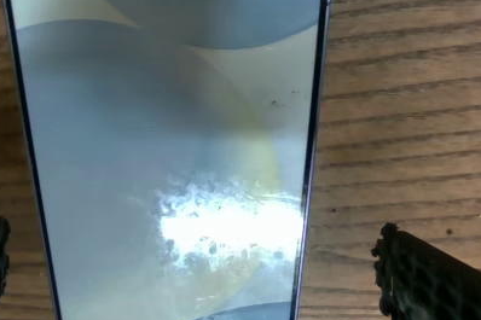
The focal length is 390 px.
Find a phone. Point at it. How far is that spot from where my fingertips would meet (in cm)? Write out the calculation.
Where the fingertips would meet: at (191, 247), depth ~ 9.5 cm
Phone: at (168, 35), depth ~ 9.3 cm
Forward = object depth - fingertip depth = 9.3 - 9.5 = -0.2 cm
Right of the fingertips ~ -0.5 cm
Down from the fingertips ~ -5.1 cm
Total distance = sqrt(forward**2 + right**2 + down**2) = sqrt((-0.2)**2 + (-0.5)**2 + (-5.1)**2) = 5.1 cm
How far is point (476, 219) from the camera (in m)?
0.12
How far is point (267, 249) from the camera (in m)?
0.11
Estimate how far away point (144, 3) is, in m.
0.09
